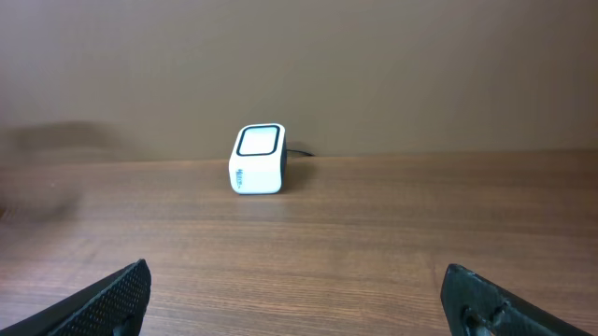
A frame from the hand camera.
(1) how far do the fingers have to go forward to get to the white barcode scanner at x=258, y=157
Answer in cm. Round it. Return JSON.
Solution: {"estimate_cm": 40}
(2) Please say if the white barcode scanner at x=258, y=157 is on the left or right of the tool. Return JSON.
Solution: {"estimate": "left"}
